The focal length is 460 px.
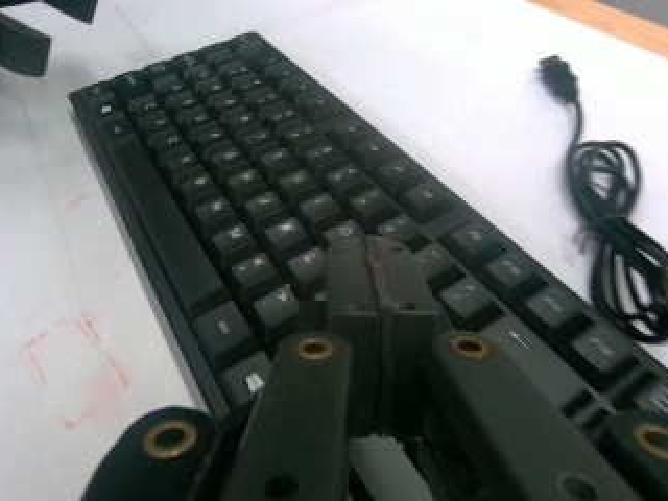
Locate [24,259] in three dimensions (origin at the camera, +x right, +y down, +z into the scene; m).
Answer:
(-0.139, 0.004, 0.200)

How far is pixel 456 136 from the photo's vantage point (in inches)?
10.13

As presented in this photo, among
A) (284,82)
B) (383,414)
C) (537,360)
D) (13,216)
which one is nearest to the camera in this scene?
(383,414)

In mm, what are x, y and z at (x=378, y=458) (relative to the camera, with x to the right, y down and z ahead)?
(12, 54, 118)

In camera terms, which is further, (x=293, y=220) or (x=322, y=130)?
(x=322, y=130)

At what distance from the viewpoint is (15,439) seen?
14.8 cm

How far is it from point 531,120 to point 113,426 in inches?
10.31

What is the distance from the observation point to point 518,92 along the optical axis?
0.942ft

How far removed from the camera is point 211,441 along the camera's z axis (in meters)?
0.06

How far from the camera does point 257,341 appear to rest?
0.16 m

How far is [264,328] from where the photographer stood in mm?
154

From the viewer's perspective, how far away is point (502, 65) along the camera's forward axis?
12.15 inches

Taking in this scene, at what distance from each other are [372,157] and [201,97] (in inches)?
4.39

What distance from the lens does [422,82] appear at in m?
0.29

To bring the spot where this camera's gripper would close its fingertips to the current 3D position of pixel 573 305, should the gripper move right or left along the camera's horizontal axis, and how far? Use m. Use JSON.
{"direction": "right", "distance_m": 0.075}

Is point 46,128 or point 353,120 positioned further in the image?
point 46,128

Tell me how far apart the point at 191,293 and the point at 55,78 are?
0.777ft

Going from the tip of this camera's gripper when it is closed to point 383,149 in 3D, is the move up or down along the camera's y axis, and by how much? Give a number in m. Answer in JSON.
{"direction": "up", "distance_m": 0.054}

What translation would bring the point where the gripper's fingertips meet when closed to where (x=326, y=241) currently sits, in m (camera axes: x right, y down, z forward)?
(-0.009, -0.010, 0.066)

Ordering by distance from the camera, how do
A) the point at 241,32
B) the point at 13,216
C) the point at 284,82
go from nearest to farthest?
the point at 13,216
the point at 284,82
the point at 241,32

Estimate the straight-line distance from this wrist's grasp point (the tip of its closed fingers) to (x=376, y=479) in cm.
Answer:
5.5

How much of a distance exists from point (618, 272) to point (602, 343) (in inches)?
2.23

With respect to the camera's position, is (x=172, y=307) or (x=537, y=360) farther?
(x=172, y=307)

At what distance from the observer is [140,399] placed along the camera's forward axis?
15.8 cm

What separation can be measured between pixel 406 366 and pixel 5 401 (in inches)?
6.07

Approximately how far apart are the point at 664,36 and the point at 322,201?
0.34 metres

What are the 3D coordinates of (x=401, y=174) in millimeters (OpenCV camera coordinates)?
(30, -34, 201)
